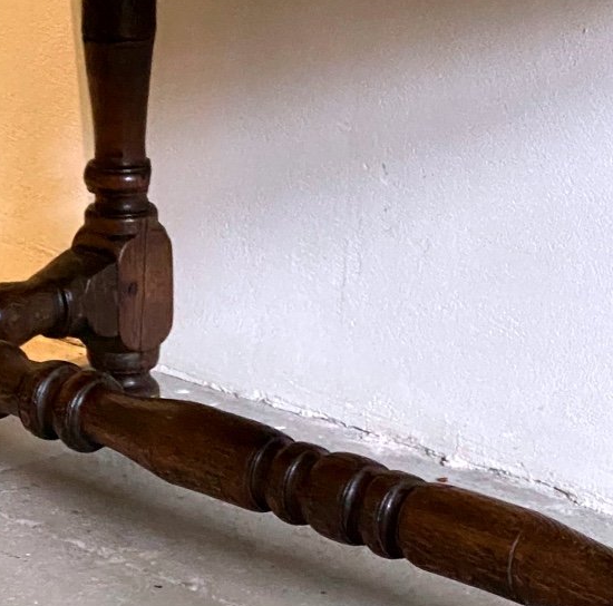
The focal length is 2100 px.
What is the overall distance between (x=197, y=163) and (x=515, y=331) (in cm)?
54

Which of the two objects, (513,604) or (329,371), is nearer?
(513,604)

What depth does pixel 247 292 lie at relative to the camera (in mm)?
2831

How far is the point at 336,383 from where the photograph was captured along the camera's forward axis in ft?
9.04

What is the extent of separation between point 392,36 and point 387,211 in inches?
8.8

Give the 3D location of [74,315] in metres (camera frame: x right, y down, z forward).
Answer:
(-0.29, 0.02, 2.65)

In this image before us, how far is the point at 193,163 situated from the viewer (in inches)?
112

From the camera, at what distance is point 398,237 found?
2634 mm

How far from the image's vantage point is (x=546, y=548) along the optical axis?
1.92m

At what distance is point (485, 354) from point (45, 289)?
0.55 meters

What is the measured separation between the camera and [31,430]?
234cm

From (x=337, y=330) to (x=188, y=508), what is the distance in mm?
354

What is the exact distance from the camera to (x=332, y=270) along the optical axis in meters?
2.72

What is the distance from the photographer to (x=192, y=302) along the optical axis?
9.52ft

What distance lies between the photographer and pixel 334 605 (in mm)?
2268

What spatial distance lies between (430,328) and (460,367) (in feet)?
0.20

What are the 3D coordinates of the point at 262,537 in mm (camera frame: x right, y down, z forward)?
(-51, 271, 2441)

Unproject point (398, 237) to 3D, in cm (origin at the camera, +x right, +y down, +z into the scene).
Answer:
(11, -8, 263)

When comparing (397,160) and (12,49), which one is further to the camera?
(12,49)

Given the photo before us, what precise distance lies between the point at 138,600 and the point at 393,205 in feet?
2.11

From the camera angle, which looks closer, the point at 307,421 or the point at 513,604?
the point at 513,604
